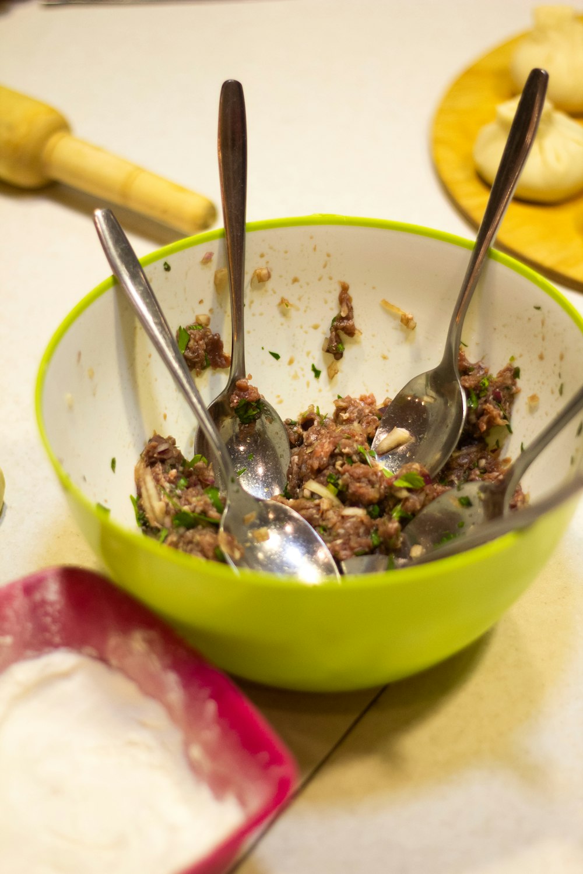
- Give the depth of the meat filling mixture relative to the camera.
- ~49.1 cm
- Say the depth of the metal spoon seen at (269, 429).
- ~51.3 cm
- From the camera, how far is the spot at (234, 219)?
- ~49.0 cm
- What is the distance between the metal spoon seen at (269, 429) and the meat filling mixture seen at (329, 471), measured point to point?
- ~3.8 cm
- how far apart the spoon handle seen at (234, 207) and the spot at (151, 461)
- ~11.0 cm
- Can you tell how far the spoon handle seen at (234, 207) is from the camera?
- ~49.0 cm
